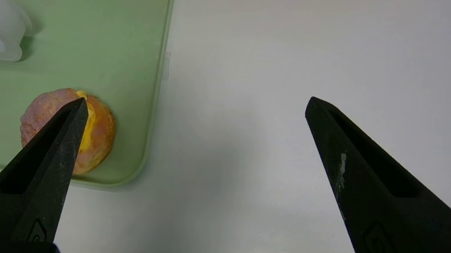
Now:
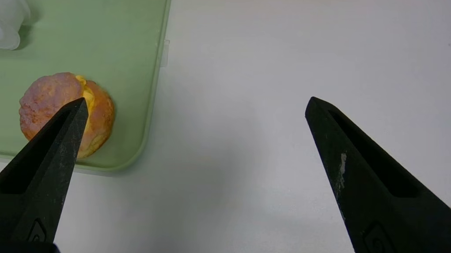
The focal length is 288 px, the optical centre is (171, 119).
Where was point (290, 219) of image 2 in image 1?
[291, 237]
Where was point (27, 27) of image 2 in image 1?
[29, 38]
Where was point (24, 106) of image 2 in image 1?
[25, 123]
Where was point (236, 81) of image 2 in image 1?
[237, 95]
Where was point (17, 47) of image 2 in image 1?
[19, 59]
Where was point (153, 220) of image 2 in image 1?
[154, 236]
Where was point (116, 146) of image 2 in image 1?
[118, 161]
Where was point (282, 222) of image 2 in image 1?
[284, 240]
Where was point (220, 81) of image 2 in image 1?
[222, 95]
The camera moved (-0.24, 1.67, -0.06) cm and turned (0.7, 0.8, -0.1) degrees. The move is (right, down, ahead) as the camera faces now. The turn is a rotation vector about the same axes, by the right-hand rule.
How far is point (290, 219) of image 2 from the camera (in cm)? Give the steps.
Match in image 1: (291, 237)
Lens distortion: small
With the camera's turn undone = (291, 237) rotated by (-0.7, -0.8, 0.1) degrees = (287, 241)
Shift in y = 241 − 219 = 22 px
Pixels from centre = 241 − 119 = 122 px
Depth = (focal length × move down − pixels from centre × move ahead) ÷ shift = (288 × 1.67 − 122 × (-0.06)) ÷ 22 = (480.96 − (-7.32)) ÷ 22 = 488.28 ÷ 22 = 22.2 cm
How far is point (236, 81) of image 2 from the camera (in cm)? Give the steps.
Match in image 1: (237, 95)
Lens distortion: small
With the camera's turn undone = (237, 95) rotated by (-0.7, -0.8, 0.1) degrees = (233, 99)
Shift in y = 99 − 81 = 18 px
Pixels from centre = 99 − 119 = -20 px
Depth = (focal length × move down − pixels from centre × move ahead) ÷ shift = (288 × 1.67 − (-20) × (-0.06)) ÷ 18 = (480.96 − 1.2) ÷ 18 = 479.76 ÷ 18 = 26.7 cm
